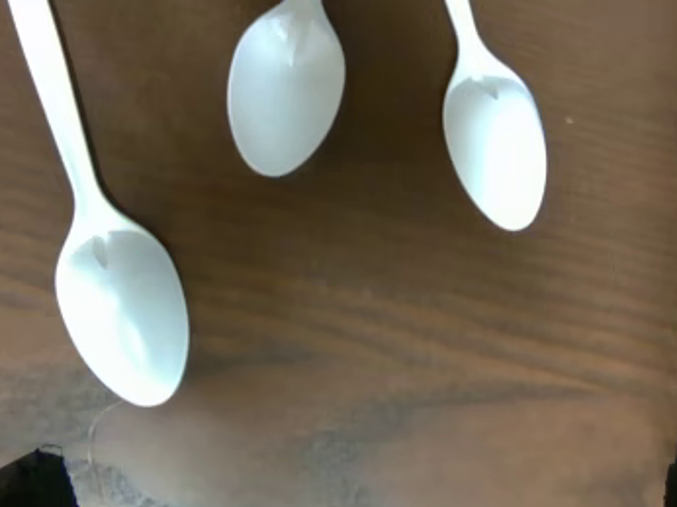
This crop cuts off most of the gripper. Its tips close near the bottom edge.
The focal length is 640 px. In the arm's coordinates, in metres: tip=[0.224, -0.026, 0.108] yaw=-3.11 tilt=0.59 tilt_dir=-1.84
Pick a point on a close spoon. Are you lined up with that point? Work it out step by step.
Close spoon: at (116, 280)
Going straight down, the gripper lands at: (288, 399)
Error right in the image ~ -0.056 m
Error up in the image ~ 0.039 m
Image right, in the arm's axes = (cos(yaw), sin(yaw)) = (cos(-3.11), sin(-3.11)) = (-1.000, -0.032)
Image up, in the arm's axes = (-sin(yaw), cos(yaw)) = (0.032, -1.000)
Move = error right * image right + error up * image up = -0.056 * (-1.000, -0.032) + 0.039 * (0.032, -1.000) = (0.057, -0.037) m
New position = tip + move = (0.224, -0.026) + (0.057, -0.037) = (0.281, -0.063) m
Distance to move = sqrt(0.057**2 + (-0.037)**2) = 0.068 m
Lined up (within 0.02 m)? 0.068 >= 0.02, so no
